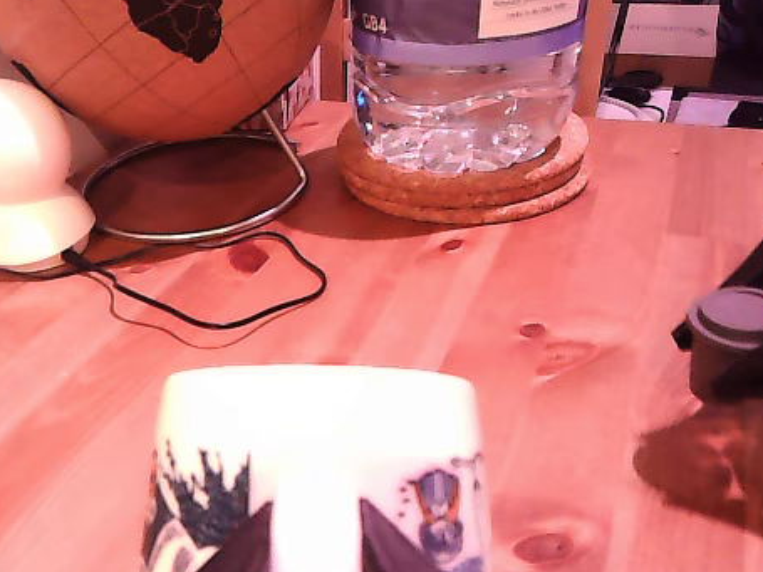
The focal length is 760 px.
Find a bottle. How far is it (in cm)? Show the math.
Pixel: (467, 31)
Edges: (352, 60), (577, 60)
Size in the image = 577 - 352 = 225 px
Actual size ≈ 14.6 cm
Depth = focal length * actual size / size in the image = 760 * 14.6 / 225 = 49.3 cm
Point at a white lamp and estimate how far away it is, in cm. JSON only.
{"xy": [4, 135], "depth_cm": 47.2}
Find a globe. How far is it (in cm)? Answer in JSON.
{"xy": [156, 42], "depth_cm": 44.7}
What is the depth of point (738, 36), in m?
2.009
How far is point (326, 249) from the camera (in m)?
0.525
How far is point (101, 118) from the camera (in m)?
0.509
